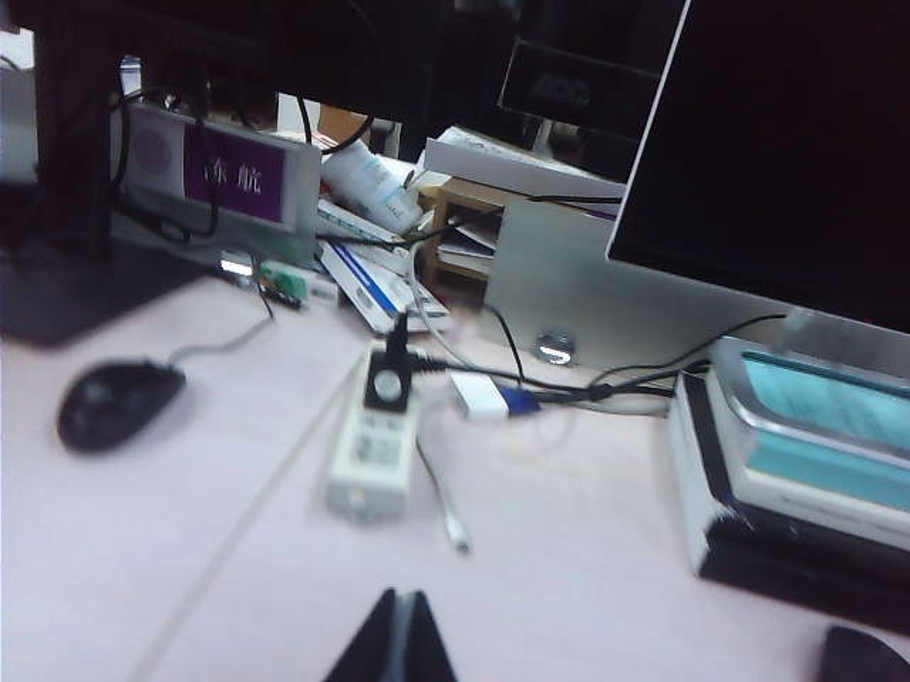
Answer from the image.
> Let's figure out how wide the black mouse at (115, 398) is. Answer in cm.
Maybe 5.7 centimetres.
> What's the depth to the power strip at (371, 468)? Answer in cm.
That's 44.6 centimetres.
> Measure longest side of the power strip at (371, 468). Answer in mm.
Best guess, 113 millimetres.
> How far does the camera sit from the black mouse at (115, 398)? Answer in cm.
It's about 46.3 centimetres away.
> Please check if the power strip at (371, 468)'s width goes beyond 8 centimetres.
No.
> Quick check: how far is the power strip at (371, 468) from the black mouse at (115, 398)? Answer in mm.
Just about 191 millimetres.
